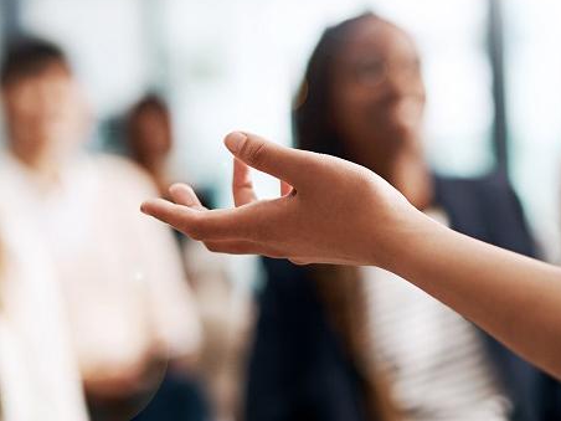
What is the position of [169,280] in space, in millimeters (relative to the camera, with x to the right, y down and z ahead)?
(-290, 182, 2936)

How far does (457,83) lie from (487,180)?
4.06 metres

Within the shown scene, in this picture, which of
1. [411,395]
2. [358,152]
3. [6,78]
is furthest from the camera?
[6,78]

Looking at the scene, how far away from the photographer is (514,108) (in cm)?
589

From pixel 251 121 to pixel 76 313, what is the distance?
0.80m

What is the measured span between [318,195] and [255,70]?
4.97 m

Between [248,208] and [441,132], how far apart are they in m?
1.71

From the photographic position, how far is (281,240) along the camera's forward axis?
0.69 meters

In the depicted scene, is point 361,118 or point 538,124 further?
point 538,124

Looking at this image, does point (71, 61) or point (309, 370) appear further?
point (71, 61)

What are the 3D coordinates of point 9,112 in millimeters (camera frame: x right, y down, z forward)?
(-687, -249, 2830)

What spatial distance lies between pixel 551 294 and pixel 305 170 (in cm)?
16

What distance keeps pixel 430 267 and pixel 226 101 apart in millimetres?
5513

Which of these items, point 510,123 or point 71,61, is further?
point 510,123

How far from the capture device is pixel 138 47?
697cm

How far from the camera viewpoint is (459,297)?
0.64m

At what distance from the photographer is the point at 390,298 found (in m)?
1.68

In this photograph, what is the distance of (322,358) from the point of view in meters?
1.69

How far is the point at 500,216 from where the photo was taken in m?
1.76

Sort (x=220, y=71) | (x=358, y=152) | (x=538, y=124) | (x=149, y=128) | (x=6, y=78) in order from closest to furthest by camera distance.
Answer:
(x=358, y=152)
(x=6, y=78)
(x=149, y=128)
(x=538, y=124)
(x=220, y=71)

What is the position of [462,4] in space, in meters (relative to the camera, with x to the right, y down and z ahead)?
(0.95, -1.08, 5.97)

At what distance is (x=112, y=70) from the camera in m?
6.95

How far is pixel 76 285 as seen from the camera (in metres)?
2.38
